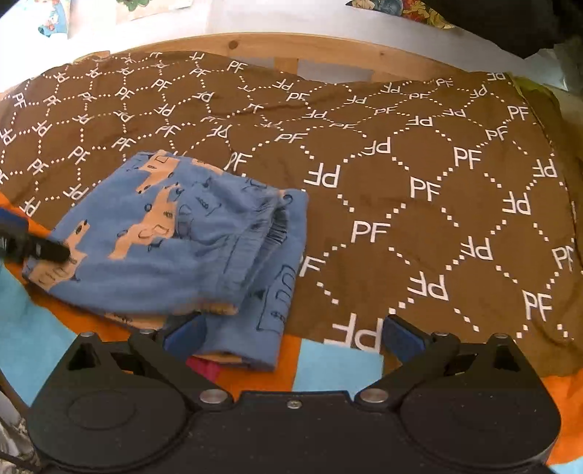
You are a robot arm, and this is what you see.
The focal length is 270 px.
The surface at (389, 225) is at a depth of 22.9 cm.
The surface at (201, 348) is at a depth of 13.3 cm.
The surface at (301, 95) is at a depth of 41.2 cm.
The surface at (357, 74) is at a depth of 44.4 cm.
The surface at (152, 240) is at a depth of 18.4 cm.
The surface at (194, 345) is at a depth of 11.1 cm.
